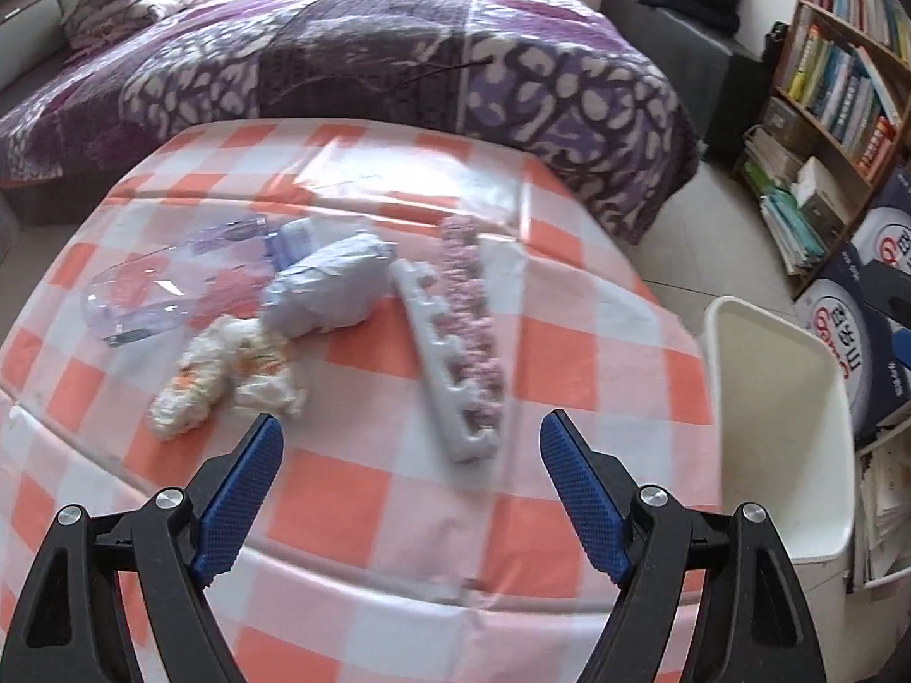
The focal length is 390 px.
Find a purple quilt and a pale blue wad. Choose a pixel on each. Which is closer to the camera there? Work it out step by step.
Purple quilt: pixel (389, 45), depth ≈ 37.9 cm
Pale blue wad: pixel (324, 286), depth ≈ 21.6 cm
Comparison: 21.6 < 37.9
Closer to the camera: pale blue wad
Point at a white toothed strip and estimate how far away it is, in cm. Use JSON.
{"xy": [444, 368], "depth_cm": 21.5}
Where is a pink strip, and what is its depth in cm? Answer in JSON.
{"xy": [470, 286], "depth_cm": 25.0}
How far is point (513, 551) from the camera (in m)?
0.174
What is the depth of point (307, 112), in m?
0.431
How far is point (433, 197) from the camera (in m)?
0.312
